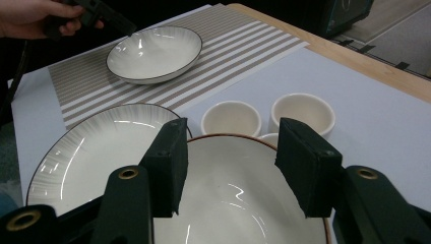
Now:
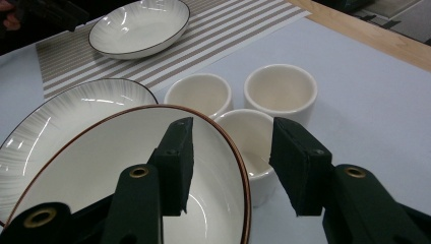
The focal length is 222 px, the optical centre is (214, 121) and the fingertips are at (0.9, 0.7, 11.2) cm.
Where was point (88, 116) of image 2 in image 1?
[116, 140]
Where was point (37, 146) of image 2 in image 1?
[70, 170]
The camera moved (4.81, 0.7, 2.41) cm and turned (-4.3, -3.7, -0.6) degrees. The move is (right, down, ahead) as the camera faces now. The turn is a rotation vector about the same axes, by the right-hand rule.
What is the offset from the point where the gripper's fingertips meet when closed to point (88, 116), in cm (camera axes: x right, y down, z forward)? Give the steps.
In image 1: (116, 140)
Lens distortion: small
Without the rotation = (116, 140) rotated by (4.3, 3.7, 0.6) degrees = (133, 122)
Disparity in x = 133 − 88 = 45 px
Pixels from centre = 133 − 214 = -81 px
Depth = (focal length × move right − pixels from centre × move ahead) ÷ disparity = (222 × 4.81 − (-81) × 2.41) ÷ 45 = (1067.82 − (-195.21)) ÷ 45 = 1263.03 ÷ 45 = 28.1 cm
Right of the camera = (x − centre x) × depth ÷ focal length = (88 − 214) × 28.1 ÷ 222 = -15.9 cm
Down from the camera = (y − centre y) × depth ÷ focal length = (116 − 121) × 28.1 ÷ 222 = -0.6 cm
From the fingertips = (right, down, depth) − fingertips = (-15.9, -0.6, 28.1) − (0.9, 0.7, 11.2) = (-16.8, -1.3, 16.9) cm
Would the fingertips close on that exact spot? no
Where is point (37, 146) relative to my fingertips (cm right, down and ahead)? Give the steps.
In image 1: (70, 170)
Lens distortion: small
Without the rotation = (70, 170) rotated by (4.3, 3.7, 0.6) degrees = (91, 150)
Disparity in x = 91 − 37 = 54 px
Pixels from centre = 91 − 214 = -123 px
Depth = (focal length × move right − pixels from centre × move ahead) ÷ disparity = (222 × 4.81 − (-123) × 2.41) ÷ 54 = (1067.82 − (-296.43)) ÷ 54 = 1364.25 ÷ 54 = 25.3 cm
Right of the camera ≈ -20.5 cm
Down from the camera ≈ 2.9 cm
From the fingertips = (right, down, depth) − fingertips = (-20.5, 2.9, 25.3) − (0.9, 0.7, 11.2) = (-21.4, 2.2, 14.1) cm
Would the fingertips close on that exact spot? no
